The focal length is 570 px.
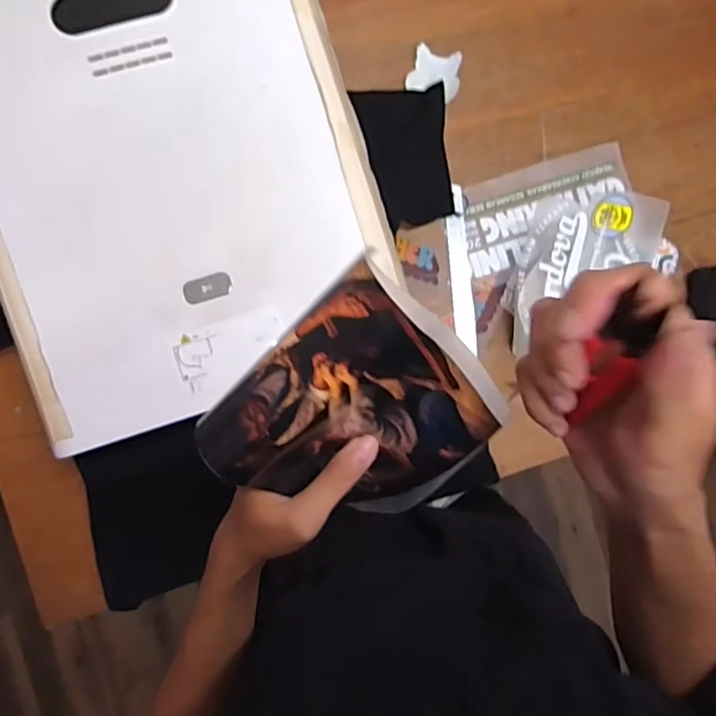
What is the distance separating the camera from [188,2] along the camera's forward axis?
63.4 cm

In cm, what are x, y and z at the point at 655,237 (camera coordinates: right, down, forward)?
(39.4, -15.7, 78.2)

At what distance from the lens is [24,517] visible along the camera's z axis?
0.711m

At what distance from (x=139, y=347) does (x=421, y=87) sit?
527 millimetres

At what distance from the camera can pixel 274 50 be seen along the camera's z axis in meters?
0.637

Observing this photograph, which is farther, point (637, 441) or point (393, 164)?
point (393, 164)

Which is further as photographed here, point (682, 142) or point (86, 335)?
point (682, 142)

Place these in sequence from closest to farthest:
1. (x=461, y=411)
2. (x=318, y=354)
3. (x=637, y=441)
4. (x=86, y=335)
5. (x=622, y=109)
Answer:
(x=637, y=441) < (x=318, y=354) < (x=461, y=411) < (x=86, y=335) < (x=622, y=109)

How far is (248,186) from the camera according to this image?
0.626 meters

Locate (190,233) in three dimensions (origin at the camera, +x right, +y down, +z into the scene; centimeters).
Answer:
(-17.5, -12.8, 61.2)

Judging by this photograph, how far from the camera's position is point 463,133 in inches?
32.72

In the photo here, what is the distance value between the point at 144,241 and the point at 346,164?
226 millimetres

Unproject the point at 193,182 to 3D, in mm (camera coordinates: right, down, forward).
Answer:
(-172, -182, 619)

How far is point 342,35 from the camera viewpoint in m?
0.808

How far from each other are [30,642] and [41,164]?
126.3cm

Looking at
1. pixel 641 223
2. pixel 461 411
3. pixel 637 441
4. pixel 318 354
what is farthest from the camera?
pixel 641 223

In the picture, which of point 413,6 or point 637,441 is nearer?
point 637,441

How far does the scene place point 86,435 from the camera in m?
0.580

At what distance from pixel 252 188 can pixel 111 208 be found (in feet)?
0.476

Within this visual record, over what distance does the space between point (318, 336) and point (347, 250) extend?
1.161 ft

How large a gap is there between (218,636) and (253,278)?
36.1 cm

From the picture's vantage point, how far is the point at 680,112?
886mm

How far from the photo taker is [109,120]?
614 millimetres
